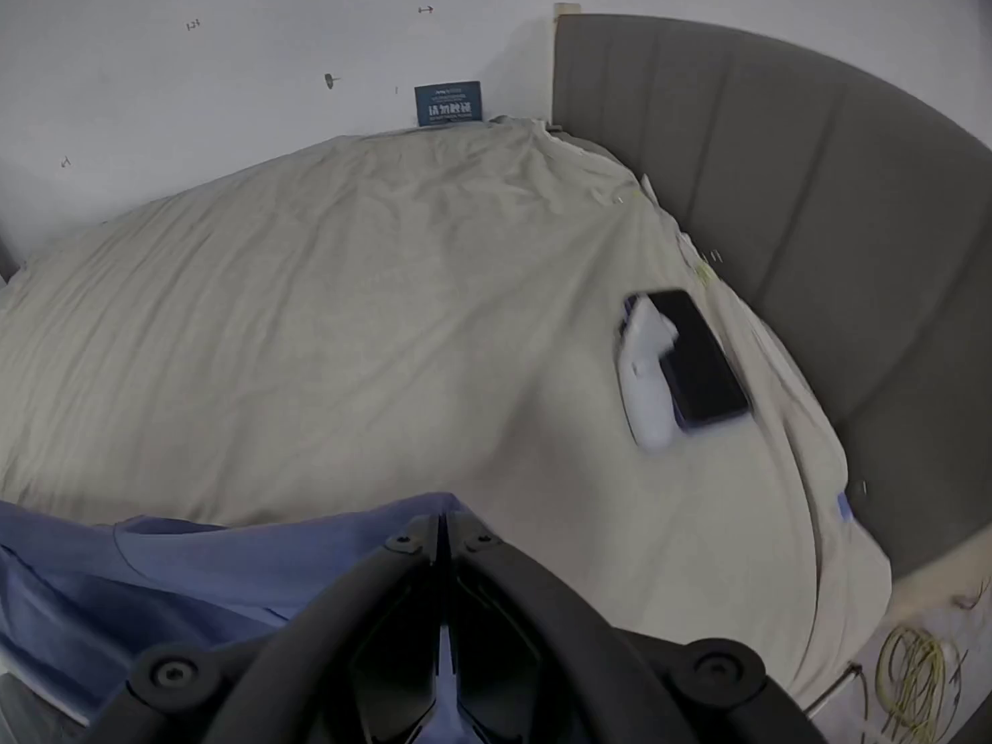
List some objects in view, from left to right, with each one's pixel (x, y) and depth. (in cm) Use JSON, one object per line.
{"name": "dark blue sign", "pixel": [438, 104], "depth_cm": 89.7}
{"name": "white handheld device", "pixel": [647, 335], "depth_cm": 29.5}
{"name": "black tablet", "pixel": [705, 389], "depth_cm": 29.1}

